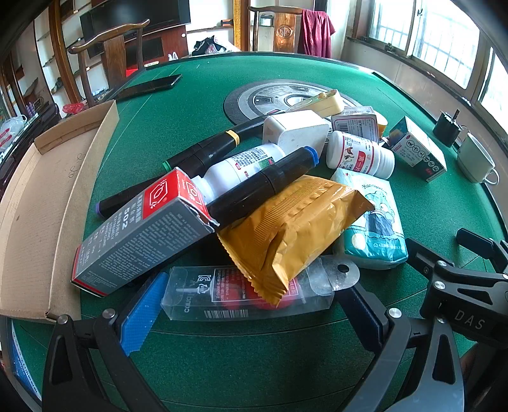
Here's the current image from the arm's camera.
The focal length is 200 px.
### Is the 0.02 m finger gap too small to fit the yellow pouch?
a) No
b) Yes
b

### To end up at the yellow pouch, should the black phone be nudged left or right?
a) right
b) left
a

### In this wrist-camera shot, is the black phone to the right or the left of the cardboard box at (408, 140)?
a) left
b) right
a

### Does sliding the cardboard box at (408, 140) across to the black phone bring it closer to the camera or take it farther from the camera?
a) closer
b) farther
b

### Pick farther or closer: relative to the camera, which way must the yellow pouch move to reach the black phone?
a) closer
b) farther
b

### Tell me if the yellow pouch is up or down from the black phone in this photo.
a) up
b) down
b

### For moving the yellow pouch to the cardboard box at (408, 140), state the direction in the image: up or down.
a) up
b) down
a

